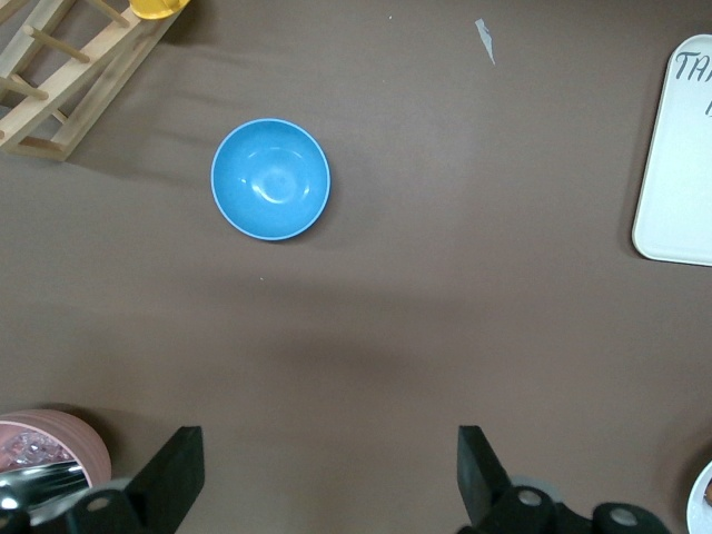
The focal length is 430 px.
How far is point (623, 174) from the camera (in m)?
0.531
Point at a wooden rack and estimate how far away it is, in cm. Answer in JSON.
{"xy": [67, 79], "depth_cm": 45.1}
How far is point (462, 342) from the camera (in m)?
0.566
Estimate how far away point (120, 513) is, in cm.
10.0
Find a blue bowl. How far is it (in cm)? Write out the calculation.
Position in the image: (270, 179)
Endpoints: (270, 118), (270, 240)
Apparent size = 240 − 118 = 122 px
True size ≈ 13.7 cm
Distance from the camera = focal length × true size ÷ apparent size = 430 × 13.7 ÷ 122 = 48.3 cm
